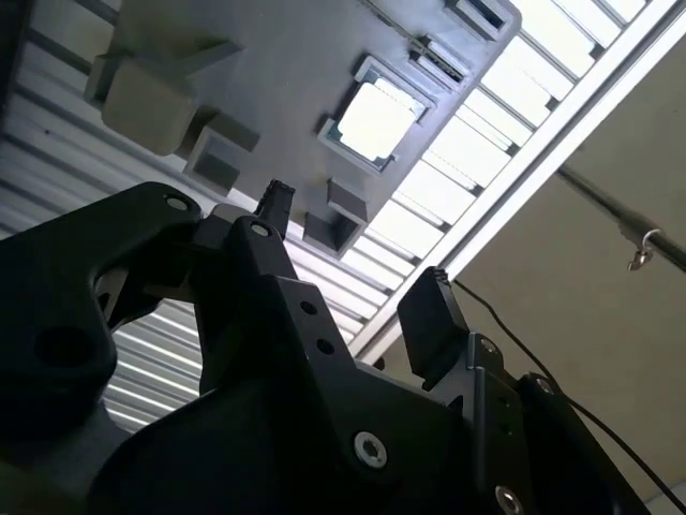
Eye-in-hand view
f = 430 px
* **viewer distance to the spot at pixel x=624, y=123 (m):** 1.125
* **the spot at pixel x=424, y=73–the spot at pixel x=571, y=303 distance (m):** 1.405
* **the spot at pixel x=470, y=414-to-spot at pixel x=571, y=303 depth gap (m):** 1.361
